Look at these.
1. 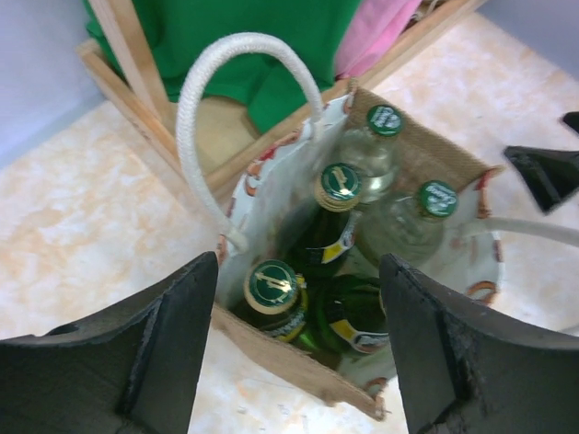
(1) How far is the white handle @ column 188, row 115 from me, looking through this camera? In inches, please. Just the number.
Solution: 6.7
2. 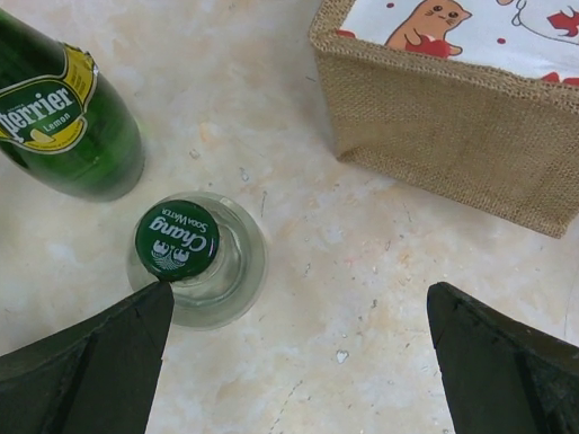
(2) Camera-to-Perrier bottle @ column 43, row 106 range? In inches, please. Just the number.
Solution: 7.5
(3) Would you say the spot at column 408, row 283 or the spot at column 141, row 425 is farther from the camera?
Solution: spot at column 408, row 283
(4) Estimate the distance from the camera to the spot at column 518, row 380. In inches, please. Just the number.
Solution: 3.3
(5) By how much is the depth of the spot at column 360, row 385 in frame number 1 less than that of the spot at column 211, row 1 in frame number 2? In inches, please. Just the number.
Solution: 4.1
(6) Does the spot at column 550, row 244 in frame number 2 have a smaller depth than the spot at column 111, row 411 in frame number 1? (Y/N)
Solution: N
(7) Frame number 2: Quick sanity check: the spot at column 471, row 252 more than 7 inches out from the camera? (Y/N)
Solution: Y
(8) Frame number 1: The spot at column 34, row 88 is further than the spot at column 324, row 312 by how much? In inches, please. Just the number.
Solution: 5.6
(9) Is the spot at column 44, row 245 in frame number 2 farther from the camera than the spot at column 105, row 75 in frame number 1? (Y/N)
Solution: N
